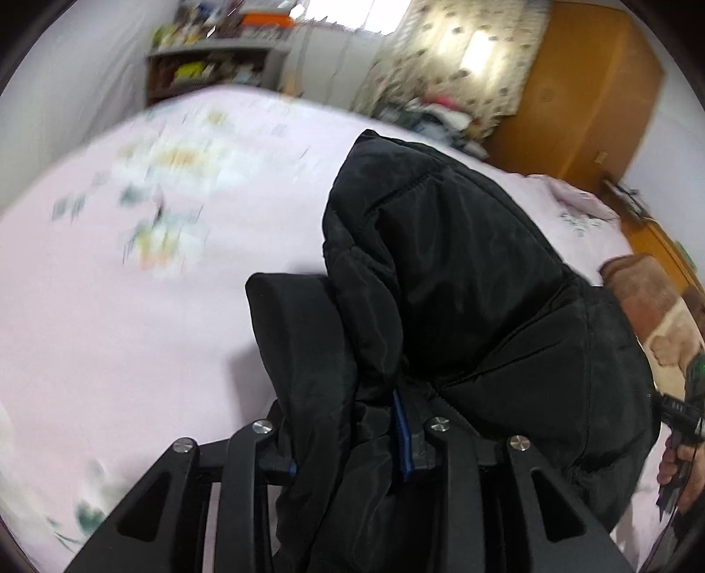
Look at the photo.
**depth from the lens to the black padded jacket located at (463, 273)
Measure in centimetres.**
Approximately 10.9 cm

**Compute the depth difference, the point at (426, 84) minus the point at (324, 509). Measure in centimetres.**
Approximately 117.3 cm

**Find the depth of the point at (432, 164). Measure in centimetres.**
Approximately 11.7 cm

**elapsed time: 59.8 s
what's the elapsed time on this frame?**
The elapsed time is 59.8 s.

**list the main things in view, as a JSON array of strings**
["black padded garment", "gripper jaws", "pink floral bed sheet", "shelves with items", "patterned curtain", "wooden cabinet", "pile of clothes", "brown and tan blanket or cushion", "hand holding a black device"]

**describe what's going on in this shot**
A black gripper holds up a bunched black padded garment over a bed with a pale pink floral sheet, with shelves, a curtain and a wooden cabinet behind.

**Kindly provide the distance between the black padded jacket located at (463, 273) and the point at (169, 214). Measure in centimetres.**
Approximately 24.4 cm

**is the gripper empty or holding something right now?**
holding something

